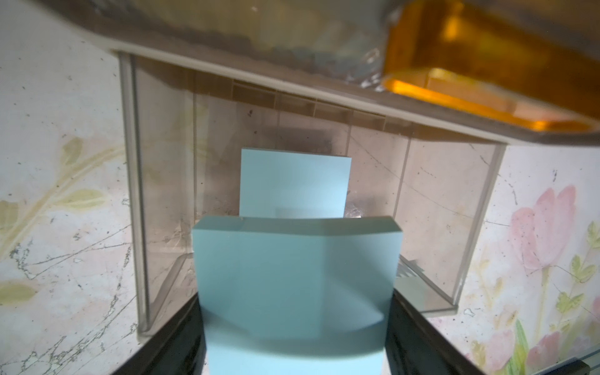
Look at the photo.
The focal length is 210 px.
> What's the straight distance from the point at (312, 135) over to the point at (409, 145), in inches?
~3.6 in
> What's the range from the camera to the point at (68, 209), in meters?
~0.143 m
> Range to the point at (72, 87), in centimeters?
~13.2 cm
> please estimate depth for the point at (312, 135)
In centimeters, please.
~17.0 cm
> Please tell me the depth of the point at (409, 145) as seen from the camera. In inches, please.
~7.5 in
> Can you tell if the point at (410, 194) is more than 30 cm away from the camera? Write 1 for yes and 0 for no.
0
